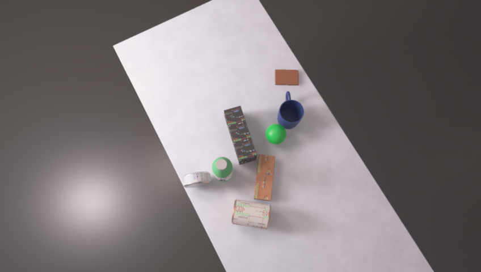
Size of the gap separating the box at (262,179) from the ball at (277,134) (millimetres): 38
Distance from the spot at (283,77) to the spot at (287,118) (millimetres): 147
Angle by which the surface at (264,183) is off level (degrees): 0
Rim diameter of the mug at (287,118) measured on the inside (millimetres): 73
